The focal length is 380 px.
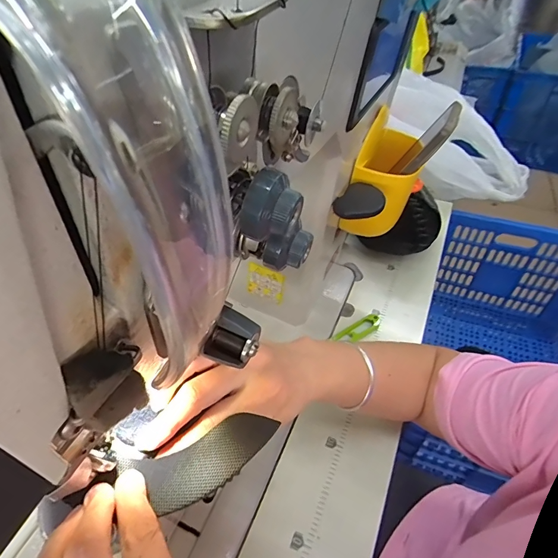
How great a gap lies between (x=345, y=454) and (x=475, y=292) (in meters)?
0.85

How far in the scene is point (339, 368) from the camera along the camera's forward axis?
31.4cm

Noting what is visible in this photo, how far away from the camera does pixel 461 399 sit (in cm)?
33.6

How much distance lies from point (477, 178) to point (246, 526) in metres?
0.64

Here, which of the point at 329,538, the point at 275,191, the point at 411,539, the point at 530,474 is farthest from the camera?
the point at 411,539

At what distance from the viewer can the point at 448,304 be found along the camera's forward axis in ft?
3.67

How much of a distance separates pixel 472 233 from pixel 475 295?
0.737 ft

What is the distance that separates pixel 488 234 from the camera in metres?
0.95

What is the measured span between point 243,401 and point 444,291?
1056mm

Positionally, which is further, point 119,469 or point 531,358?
point 531,358

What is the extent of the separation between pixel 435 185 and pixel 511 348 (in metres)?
0.55

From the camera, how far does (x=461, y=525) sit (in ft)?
1.62

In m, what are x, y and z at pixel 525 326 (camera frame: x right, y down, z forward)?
(0.682, 0.131, 1.054)

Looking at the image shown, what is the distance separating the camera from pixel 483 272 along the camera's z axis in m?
1.04

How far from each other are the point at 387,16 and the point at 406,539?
57.4cm

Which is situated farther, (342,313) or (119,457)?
(342,313)

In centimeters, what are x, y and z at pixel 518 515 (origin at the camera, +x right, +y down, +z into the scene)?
(17.3, 17.1, 27.5)

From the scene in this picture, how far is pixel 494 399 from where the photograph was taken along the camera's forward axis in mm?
304

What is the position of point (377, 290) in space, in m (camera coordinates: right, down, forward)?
(0.150, 0.017, 0.579)

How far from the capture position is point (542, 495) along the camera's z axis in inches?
10.42

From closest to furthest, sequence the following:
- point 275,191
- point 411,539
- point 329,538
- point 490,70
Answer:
point 275,191, point 329,538, point 411,539, point 490,70

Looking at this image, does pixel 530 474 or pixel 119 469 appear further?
pixel 530 474

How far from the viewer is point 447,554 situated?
453 mm
